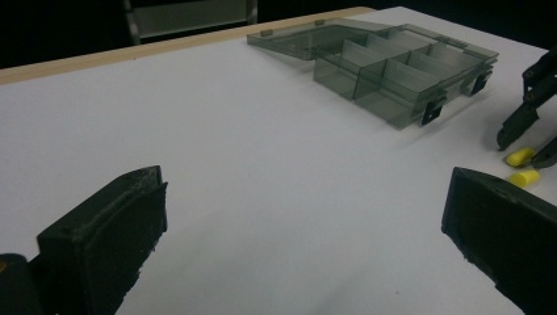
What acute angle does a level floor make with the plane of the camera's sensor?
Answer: 47 degrees.
